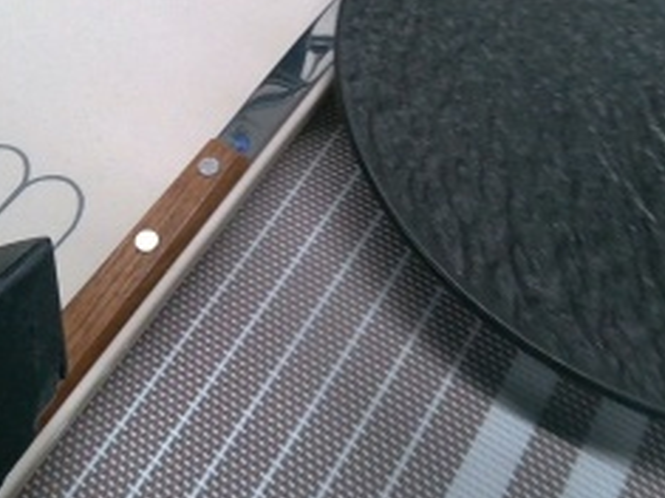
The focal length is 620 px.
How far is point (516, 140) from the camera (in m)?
0.17
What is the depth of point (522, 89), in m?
0.18
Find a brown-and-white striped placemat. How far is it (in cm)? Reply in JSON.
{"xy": [318, 423], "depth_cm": 15.5}
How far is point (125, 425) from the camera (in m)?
0.16
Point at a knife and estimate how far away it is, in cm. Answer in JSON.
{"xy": [103, 307], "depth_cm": 15.4}
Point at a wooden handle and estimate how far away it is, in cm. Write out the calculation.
Location: (131, 270)
Opposite edges: (109, 261), (149, 293)
Size in pixels = sqrt((149 - 109)^2 + (293 - 261)^2) = 51 px
Physical size: about 1.3 cm
Depth = focal length * physical size / size in pixels = 620 * 1.3 / 51 = 15.8 cm
